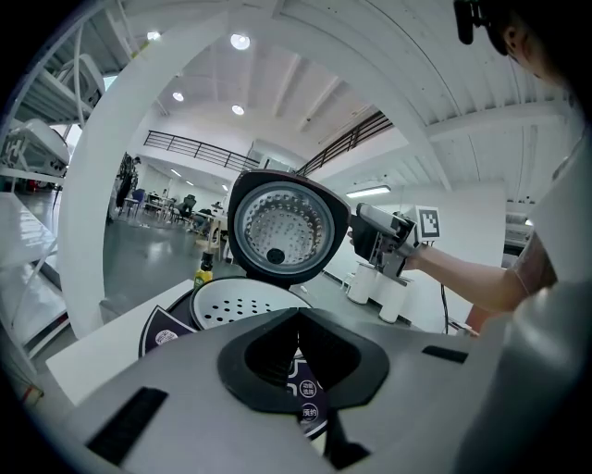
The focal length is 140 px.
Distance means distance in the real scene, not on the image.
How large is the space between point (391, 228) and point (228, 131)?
25.533ft

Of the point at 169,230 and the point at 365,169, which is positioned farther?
the point at 169,230

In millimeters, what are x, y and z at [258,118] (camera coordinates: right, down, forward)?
(-1800, -5938, 5460)

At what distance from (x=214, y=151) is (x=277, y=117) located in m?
3.579

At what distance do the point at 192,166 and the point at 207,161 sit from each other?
26.94 inches

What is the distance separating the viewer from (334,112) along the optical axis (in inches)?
179.06

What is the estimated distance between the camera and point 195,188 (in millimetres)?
6566

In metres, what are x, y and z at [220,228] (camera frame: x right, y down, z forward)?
(-1.282, -0.188, 2.229)

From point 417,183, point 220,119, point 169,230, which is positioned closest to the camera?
point 417,183

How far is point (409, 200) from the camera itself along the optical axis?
2.342 meters

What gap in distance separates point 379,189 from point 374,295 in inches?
83.96

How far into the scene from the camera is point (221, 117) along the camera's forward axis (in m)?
4.874

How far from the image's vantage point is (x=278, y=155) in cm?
676.4

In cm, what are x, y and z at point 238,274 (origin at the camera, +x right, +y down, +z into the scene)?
(-90.5, 56.1, 208.9)

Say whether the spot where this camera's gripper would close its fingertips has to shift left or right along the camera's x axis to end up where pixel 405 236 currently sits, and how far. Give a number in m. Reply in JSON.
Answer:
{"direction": "right", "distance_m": 0.184}

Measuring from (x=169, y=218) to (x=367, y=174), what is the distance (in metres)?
6.322

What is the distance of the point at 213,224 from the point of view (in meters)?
2.241

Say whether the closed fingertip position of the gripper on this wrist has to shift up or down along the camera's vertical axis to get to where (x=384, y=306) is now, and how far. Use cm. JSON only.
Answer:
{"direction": "down", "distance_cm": 103.8}

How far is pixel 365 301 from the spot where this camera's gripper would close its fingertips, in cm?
287.5

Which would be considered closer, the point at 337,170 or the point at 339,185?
the point at 337,170

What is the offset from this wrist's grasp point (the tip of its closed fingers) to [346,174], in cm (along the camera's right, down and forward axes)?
(107.0, -142.2, 259.4)

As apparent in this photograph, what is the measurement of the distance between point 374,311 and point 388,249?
8.456 feet

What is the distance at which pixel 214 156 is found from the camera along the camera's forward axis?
5167mm

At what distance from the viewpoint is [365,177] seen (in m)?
2.855

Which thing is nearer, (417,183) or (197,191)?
(417,183)

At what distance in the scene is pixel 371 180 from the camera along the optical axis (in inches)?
112.17

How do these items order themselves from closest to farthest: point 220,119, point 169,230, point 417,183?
point 417,183, point 169,230, point 220,119
